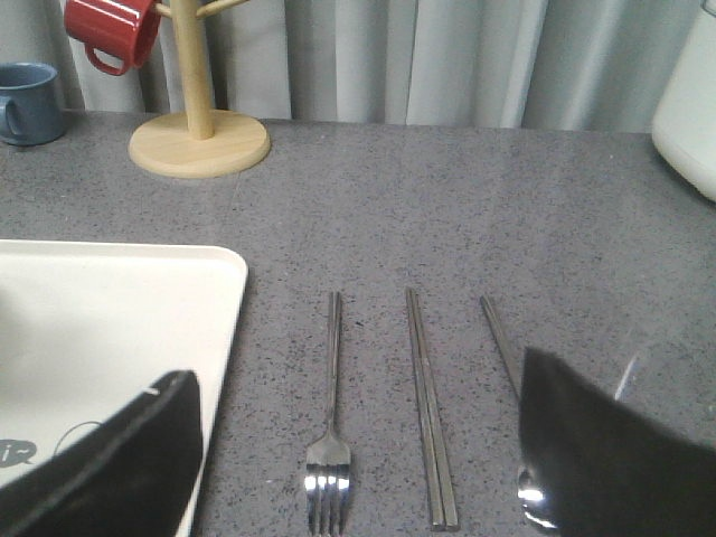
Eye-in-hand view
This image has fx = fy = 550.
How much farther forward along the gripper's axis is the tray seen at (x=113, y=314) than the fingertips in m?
Approximately 0.257 meters

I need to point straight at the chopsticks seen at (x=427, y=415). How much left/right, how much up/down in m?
Right 0.040 meters, down 0.139 meters

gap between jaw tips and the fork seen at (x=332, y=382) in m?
Approximately 0.246 meters

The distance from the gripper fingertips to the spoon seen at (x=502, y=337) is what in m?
Approximately 0.299 meters

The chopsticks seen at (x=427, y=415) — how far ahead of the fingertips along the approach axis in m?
Approximately 0.184 meters

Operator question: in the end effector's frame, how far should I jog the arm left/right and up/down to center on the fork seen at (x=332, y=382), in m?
Left 0.019 meters, down 0.131 meters

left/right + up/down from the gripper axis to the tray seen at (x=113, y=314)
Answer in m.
Left 0.177 meters, down 0.108 meters

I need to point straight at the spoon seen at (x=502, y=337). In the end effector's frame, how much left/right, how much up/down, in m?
Right 0.101 meters, down 0.123 meters

